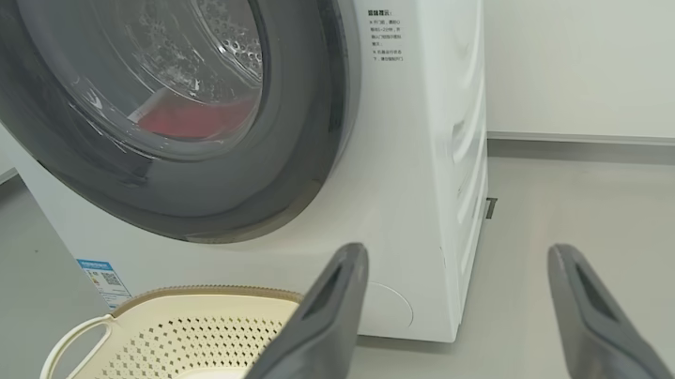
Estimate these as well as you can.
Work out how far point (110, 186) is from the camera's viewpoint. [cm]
About 58.7 cm
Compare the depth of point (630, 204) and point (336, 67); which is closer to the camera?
Point (336, 67)
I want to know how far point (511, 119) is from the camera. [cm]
About 98.1 cm
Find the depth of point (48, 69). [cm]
About 57.8 cm
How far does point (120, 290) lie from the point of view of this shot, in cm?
About 76.9 cm
